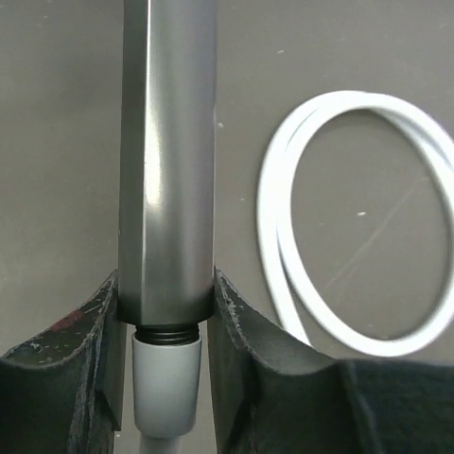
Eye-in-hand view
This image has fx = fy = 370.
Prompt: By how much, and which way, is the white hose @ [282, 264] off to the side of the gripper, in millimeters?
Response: Estimate: 86 mm to the right.

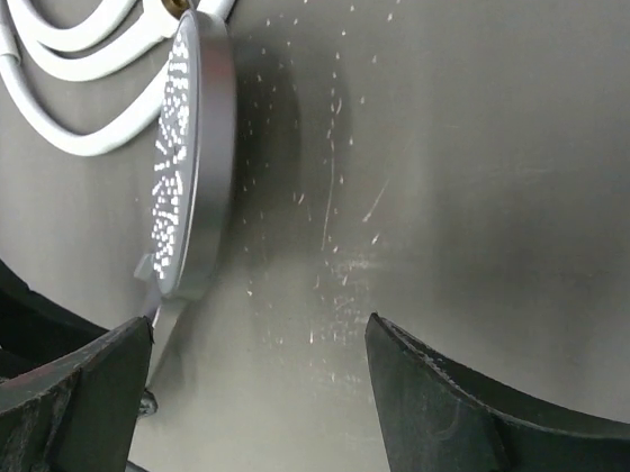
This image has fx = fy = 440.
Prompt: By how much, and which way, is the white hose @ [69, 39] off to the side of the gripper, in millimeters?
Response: Estimate: 130 mm to the left.

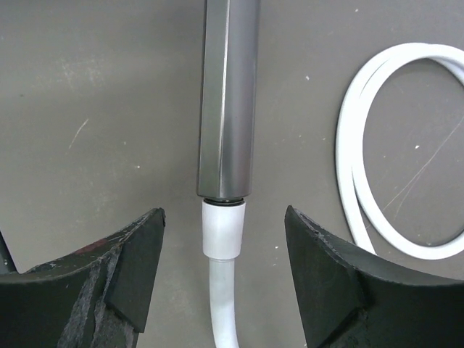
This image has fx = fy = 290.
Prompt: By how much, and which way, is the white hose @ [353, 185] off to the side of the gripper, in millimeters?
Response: Estimate: 124 mm to the right.

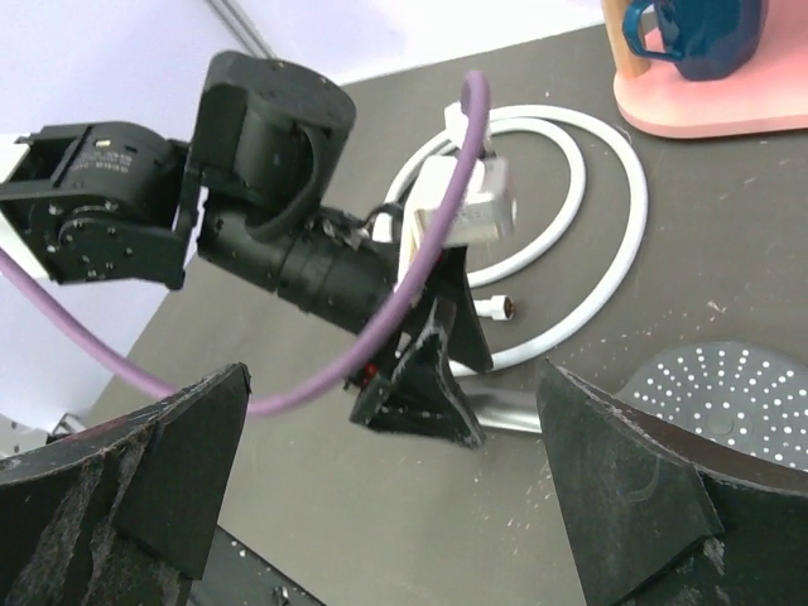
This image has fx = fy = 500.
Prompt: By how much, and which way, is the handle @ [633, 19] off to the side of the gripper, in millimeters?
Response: Estimate: 184 mm to the right.

